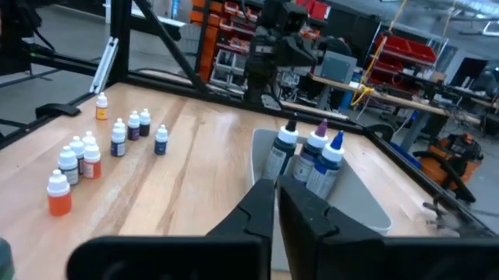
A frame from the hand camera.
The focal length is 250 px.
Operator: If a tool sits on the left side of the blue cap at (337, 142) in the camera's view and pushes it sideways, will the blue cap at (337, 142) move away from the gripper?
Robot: yes
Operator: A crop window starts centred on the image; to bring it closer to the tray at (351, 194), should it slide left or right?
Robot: right
